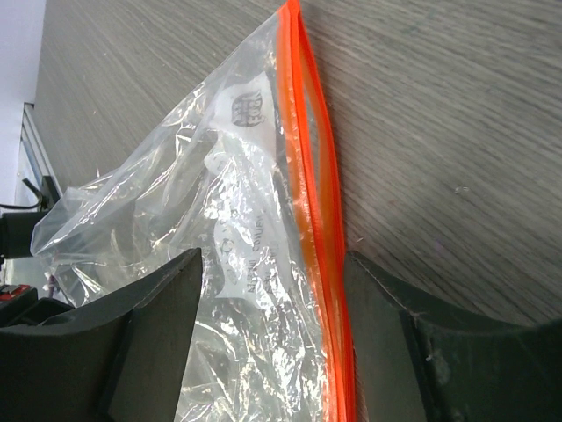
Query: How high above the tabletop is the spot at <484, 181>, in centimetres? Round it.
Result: 0 cm
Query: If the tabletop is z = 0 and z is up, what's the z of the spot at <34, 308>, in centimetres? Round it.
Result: 9 cm
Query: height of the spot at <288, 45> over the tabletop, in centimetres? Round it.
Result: 2 cm
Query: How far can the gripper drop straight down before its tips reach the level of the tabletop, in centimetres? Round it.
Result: 3 cm
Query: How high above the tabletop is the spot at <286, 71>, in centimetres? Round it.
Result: 2 cm
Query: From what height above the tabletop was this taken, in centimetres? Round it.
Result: 14 cm
